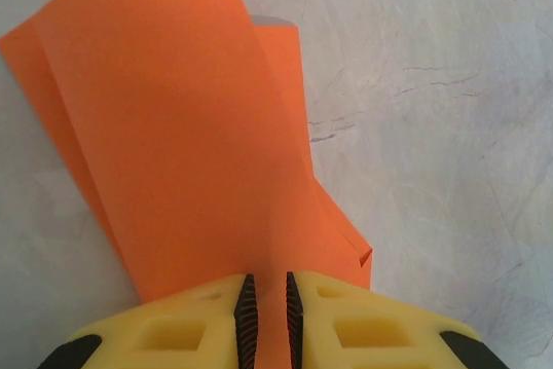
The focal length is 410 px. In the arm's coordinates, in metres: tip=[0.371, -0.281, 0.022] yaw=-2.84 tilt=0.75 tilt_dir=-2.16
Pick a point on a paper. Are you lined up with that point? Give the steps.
Paper: pixel (188, 148)
Where the gripper would land, going straight down: (265, 290)
Error right in the picture ≈ -0.019 m
Error up in the picture ≈ 0.034 m
Picture right, in the arm's axes = (cos(yaw), sin(yaw)) = (cos(-2.84), sin(-2.84)) = (-0.955, -0.297)
Picture up, in the arm's axes = (-sin(yaw), cos(yaw)) = (0.297, -0.955)
Move = error right · picture right + error up · picture up = -0.019 · (-0.955, -0.297) + 0.034 · (0.297, -0.955) = (0.028, -0.027) m
Target = tip + move = (0.371, -0.281) + (0.028, -0.027) = (0.399, -0.308) m
Distance to move = √(0.028² + (-0.027)²) = 0.039 m
Lined up (within 0.02 m)? 0.039 ≥ 0.02, so no
